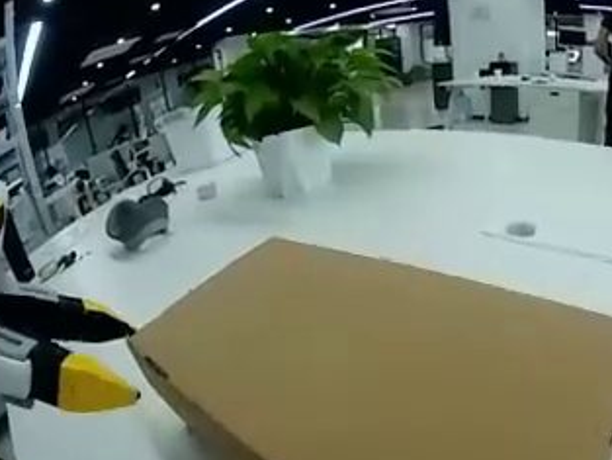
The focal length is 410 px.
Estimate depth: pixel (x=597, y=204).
approximately 19.6in
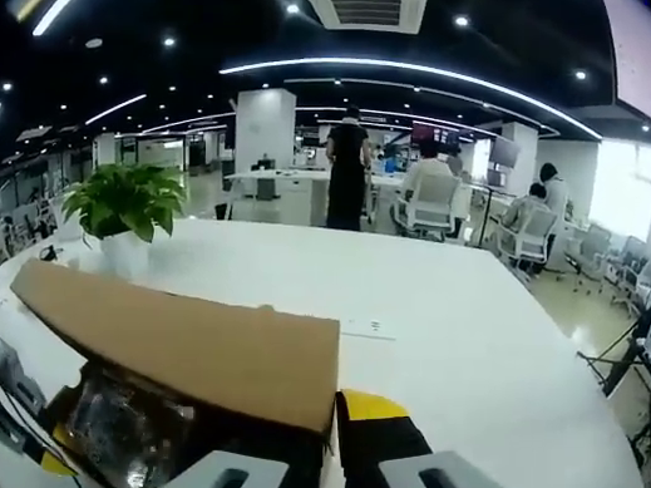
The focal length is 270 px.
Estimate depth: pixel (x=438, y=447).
approximately 8.8in
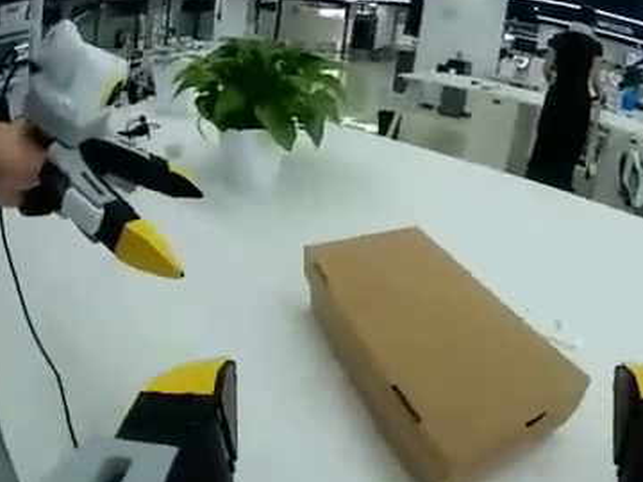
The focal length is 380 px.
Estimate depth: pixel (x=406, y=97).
approximately 186.5in
